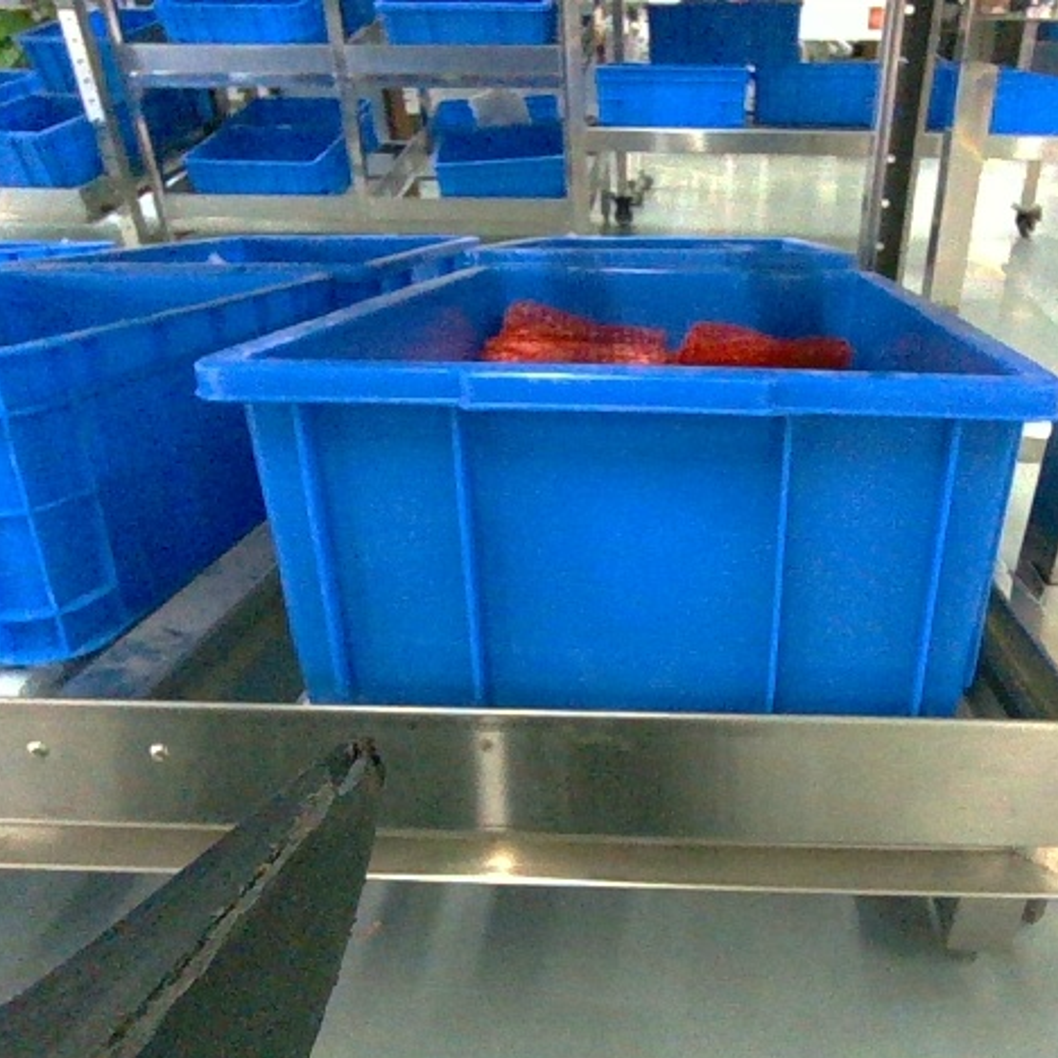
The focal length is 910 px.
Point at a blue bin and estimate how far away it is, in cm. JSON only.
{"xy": [518, 536], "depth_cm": 39.0}
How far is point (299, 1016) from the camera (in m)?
0.08
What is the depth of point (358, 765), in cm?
9.3
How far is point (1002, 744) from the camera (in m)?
0.40
